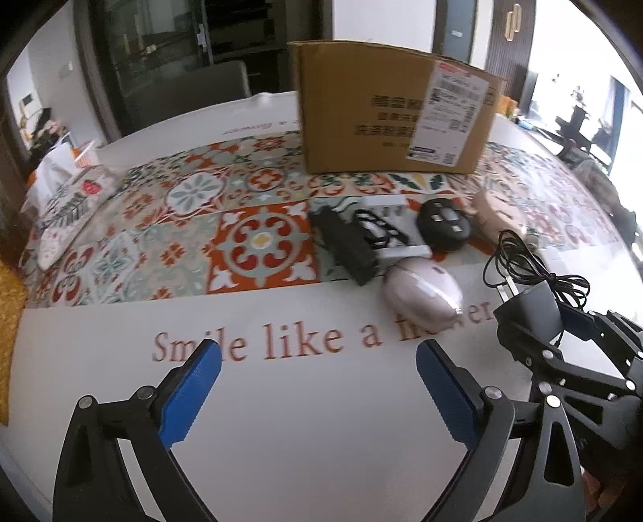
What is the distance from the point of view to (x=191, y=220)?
0.237m

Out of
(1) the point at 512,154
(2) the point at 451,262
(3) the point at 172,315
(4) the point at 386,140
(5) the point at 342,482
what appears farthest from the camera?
(1) the point at 512,154

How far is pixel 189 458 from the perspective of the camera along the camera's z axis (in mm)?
114

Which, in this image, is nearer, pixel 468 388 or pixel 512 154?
pixel 468 388

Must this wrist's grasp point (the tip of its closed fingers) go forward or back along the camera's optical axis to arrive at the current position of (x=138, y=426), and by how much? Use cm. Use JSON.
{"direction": "back", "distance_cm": 8.3}

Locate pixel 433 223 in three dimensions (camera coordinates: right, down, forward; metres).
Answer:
(0.098, -0.042, 0.191)

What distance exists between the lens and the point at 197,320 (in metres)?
0.173

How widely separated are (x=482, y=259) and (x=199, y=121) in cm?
58.5

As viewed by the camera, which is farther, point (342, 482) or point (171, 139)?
point (171, 139)

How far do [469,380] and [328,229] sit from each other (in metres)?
0.141

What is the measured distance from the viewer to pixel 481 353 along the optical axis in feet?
0.494

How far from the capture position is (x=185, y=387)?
7.6 centimetres

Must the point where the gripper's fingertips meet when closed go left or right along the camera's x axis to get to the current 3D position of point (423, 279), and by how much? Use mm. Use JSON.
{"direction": "right", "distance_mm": 69}

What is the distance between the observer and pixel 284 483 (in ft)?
0.360

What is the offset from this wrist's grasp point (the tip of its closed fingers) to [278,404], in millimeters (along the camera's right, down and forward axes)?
(-25, 49, 10)

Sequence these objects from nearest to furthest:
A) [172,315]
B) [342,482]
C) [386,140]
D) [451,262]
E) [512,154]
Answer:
[342,482], [172,315], [451,262], [386,140], [512,154]

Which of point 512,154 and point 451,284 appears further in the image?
point 512,154

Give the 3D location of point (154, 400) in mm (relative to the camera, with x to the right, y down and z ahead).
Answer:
(-56, 43, 62)

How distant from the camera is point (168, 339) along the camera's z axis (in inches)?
6.41

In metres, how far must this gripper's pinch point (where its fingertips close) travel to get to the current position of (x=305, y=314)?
0.046

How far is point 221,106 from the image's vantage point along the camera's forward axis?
1.616ft

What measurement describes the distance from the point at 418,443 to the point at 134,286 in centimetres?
26.9

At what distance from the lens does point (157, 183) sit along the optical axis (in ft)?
0.957

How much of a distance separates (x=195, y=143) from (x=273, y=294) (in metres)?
0.357

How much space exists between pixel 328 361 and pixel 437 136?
0.845 ft

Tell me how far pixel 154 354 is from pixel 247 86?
70.1 centimetres

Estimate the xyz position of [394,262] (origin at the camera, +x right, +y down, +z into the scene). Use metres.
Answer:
(0.058, -0.008, 0.185)
